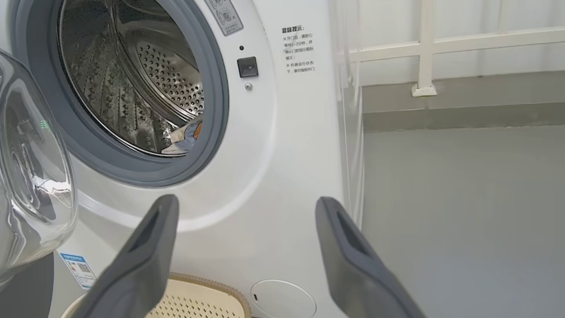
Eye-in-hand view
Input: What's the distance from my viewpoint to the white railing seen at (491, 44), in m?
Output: Around 0.996 metres.
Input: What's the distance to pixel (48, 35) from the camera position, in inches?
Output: Around 17.4 inches.
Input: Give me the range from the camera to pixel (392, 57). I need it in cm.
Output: Around 105.3 centimetres.
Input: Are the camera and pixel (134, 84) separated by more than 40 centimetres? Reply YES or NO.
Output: YES.
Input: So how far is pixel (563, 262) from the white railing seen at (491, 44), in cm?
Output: Around 61.2 centimetres.
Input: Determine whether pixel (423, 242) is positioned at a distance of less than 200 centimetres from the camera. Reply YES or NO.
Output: YES.
